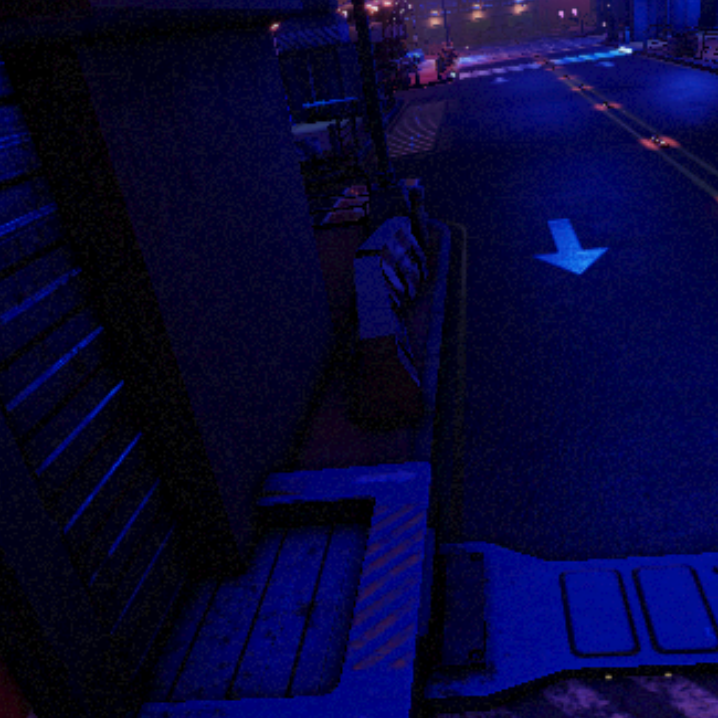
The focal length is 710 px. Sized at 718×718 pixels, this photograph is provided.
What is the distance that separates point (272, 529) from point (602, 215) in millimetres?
9181

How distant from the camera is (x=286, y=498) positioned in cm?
532

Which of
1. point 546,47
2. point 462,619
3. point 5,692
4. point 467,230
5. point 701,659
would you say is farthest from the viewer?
point 546,47

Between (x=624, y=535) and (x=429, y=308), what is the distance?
466 centimetres

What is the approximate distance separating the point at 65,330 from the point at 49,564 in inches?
50.0

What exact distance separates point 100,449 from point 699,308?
22.5ft

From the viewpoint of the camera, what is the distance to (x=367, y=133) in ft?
82.1

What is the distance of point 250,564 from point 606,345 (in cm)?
463

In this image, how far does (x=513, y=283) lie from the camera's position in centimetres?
984

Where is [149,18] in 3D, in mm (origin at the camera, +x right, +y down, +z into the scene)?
(-1091, -1790, 3931)

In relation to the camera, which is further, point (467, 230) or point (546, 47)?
point (546, 47)

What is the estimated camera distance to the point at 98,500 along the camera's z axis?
158 inches

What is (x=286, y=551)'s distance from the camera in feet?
16.8

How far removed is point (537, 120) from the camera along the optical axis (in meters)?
23.1

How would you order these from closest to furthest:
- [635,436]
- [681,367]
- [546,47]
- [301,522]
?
[301,522]
[635,436]
[681,367]
[546,47]

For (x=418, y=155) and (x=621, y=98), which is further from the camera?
(x=621, y=98)

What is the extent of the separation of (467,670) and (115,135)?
353 centimetres

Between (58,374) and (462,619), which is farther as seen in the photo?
(462,619)

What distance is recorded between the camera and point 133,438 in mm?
4439

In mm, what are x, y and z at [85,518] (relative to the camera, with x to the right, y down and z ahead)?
(-1443, 858, 3869)

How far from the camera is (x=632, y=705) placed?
3.67 metres

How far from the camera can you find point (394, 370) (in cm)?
630

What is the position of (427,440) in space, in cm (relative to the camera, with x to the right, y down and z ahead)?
(62, 73, 615)
